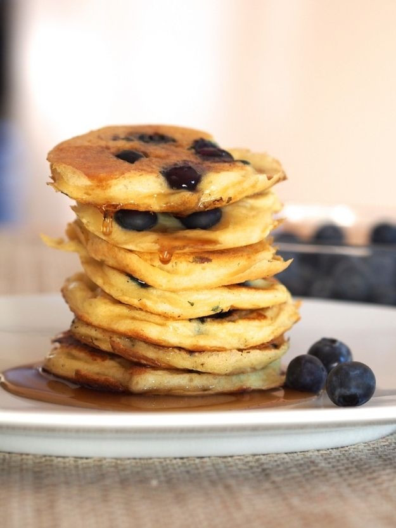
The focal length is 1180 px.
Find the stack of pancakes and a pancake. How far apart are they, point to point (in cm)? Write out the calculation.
Stack of pancakes: at (171, 264), depth ≈ 36.1 cm
Pancake: at (178, 266), depth ≈ 36.1 cm
Gap across the image ≈ 0.2 cm
Depth gap = 36.1 − 36.1 = 0.0 cm
Total distance = √(gap across the image² + depth gap²) = √(0.2² + 0.0²) = 0.2 cm
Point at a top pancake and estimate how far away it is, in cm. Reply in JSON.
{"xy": [146, 174], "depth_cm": 35.6}
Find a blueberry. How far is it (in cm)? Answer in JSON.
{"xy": [350, 384], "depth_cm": 35.7}
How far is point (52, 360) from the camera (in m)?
0.389
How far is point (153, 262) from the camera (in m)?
0.361
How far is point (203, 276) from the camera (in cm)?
36.2
